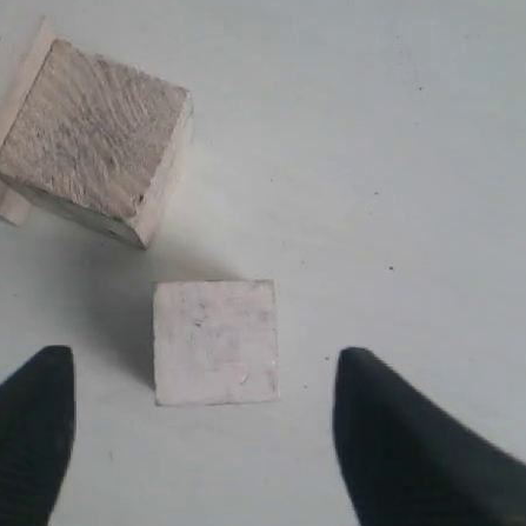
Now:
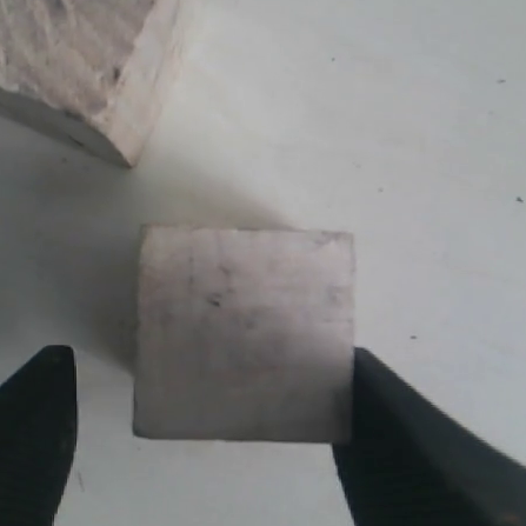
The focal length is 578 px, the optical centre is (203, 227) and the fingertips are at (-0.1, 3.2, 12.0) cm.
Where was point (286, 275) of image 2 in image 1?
[236, 306]
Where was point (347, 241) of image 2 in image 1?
[269, 285]
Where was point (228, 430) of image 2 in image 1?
[210, 397]
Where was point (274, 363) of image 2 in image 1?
[234, 356]
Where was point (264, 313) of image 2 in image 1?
[226, 328]
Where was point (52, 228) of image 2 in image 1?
[95, 289]
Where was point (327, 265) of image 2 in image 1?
[259, 299]
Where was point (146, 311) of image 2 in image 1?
[158, 332]
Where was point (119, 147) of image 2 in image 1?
[141, 237]
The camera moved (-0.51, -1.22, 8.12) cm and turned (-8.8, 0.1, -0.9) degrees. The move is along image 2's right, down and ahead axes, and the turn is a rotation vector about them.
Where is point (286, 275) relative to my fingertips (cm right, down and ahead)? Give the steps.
Match in image 1: (236, 306)
Lens distortion: small
Without the rotation = (236, 306) rotated by (8.8, -0.1, 0.9) degrees = (234, 217)
Shift in y = 217 - 275 = -58 px
Pixels from centre = 217 - 227 = -10 px
Depth = (focal length * move down - pixels from centre * move ahead) / shift = (578 * (-1.22) - (-10) * 8.12) / (-58) = (-705.16 - (-81.2)) / (-58) = -623.96 / (-58) = 10.8 cm
Right of the camera = (x - centre x) * depth / focal length = (286 - 203) * 10.8 / 578 = 1.6 cm
Down from the camera = (y - centre y) * depth / focal length = (275 - 227) * 10.8 / 578 = 0.9 cm
Offset = (right, down, depth) - fingertips = (1.6, 0.9, 10.8) - (-0.1, 3.2, 12.0) = (1.7, -2.3, -1.2) cm
If I closed now, would that point be between the fingertips? no
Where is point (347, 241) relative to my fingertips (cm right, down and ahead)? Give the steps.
Match in image 1: (269, 285)
Lens distortion: small
Without the rotation = (269, 285) rotated by (8.8, -0.1, 0.9) degrees = (268, 197)
Shift in x = 268 - 347 = -79 px
Pixels from centre = 268 - 203 = 65 px
Depth = (focal length * move right - pixels from centre * move ahead) / shift = (578 * (-0.51) - 65 * 8.12) / (-79) = (-294.78 - 527.8) / (-79) = -822.58 / (-79) = 10.4 cm
Right of the camera = (x - centre x) * depth / focal length = (347 - 203) * 10.4 / 578 = 2.6 cm
Down from the camera = (y - centre y) * depth / focal length = (241 - 227) * 10.4 / 578 = 0.3 cm
Offset = (right, down, depth) - fingertips = (2.6, 0.3, 10.4) - (-0.1, 3.2, 12.0) = (2.7, -2.9, -1.6) cm
If I closed now, would that point be between the fingertips? no
